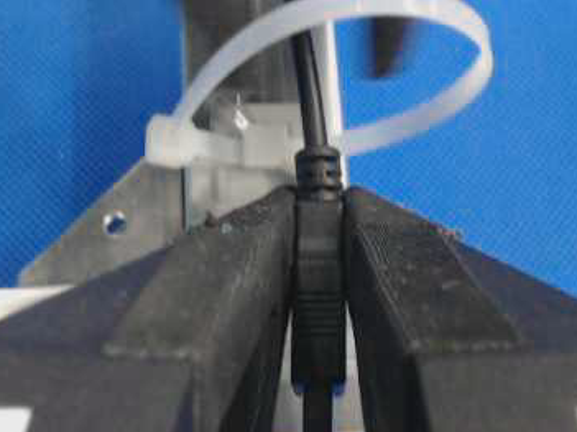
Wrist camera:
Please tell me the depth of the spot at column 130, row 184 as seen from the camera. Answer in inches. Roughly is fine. Measured from the camera, the spot at column 130, row 184 is 7in away.
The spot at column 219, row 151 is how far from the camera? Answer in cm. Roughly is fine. The spot at column 219, row 151 lies at roughly 18cm from the camera.
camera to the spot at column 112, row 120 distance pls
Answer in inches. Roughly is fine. The depth of the spot at column 112, row 120 is 9in.
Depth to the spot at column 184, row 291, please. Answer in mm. The spot at column 184, row 291 lies at roughly 95mm from the camera.
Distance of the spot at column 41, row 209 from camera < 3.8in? No
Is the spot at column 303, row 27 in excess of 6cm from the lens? Yes
